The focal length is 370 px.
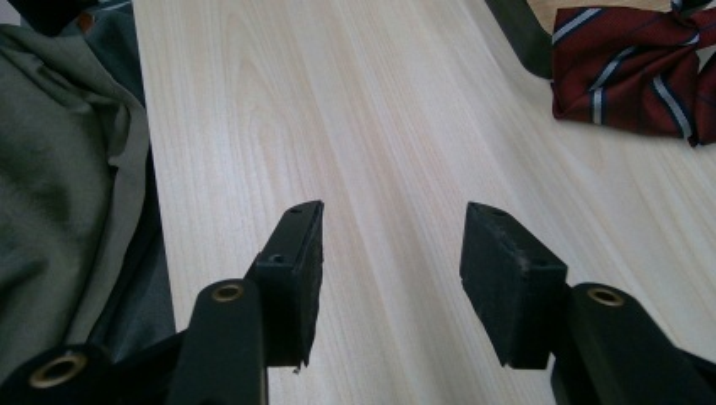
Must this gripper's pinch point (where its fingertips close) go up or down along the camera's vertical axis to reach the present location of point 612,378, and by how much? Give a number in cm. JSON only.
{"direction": "down", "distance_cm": 1.8}

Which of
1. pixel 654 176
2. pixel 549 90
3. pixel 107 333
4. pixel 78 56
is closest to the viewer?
pixel 654 176

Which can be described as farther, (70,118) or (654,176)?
(70,118)

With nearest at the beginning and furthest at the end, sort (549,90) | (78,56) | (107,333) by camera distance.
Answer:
(549,90) → (107,333) → (78,56)

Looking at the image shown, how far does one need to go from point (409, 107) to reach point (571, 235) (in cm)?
11.2

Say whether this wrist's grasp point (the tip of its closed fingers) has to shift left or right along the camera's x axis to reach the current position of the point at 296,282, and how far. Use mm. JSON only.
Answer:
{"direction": "left", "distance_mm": 21}

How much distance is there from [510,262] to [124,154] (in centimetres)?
30.8

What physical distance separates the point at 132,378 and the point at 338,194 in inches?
5.92

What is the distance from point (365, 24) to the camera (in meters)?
0.239

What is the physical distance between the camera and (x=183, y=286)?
0.643 feet

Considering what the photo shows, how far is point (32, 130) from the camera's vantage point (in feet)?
0.867

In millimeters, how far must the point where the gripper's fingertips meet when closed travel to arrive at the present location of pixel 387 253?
83

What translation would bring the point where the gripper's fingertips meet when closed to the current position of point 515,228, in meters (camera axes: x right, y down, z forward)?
(0.027, -0.001, -0.029)

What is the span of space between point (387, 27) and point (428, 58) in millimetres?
35

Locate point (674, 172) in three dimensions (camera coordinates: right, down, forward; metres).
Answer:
(0.167, -0.016, 0.192)

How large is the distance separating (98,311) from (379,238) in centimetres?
21.7

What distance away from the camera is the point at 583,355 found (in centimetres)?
5.9

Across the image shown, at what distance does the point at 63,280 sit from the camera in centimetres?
25.0

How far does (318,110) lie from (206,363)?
0.187 m

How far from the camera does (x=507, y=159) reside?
202 mm

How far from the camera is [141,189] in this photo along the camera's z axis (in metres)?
0.275

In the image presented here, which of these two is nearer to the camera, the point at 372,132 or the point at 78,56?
the point at 372,132

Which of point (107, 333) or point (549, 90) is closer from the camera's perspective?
point (549, 90)

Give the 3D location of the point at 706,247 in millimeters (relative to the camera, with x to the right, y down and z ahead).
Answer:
(172, 22, 180)

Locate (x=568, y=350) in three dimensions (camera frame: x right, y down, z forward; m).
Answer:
(0.038, 0.027, 0.066)

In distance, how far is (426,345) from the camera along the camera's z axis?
0.177 metres

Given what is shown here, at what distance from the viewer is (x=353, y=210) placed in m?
0.201
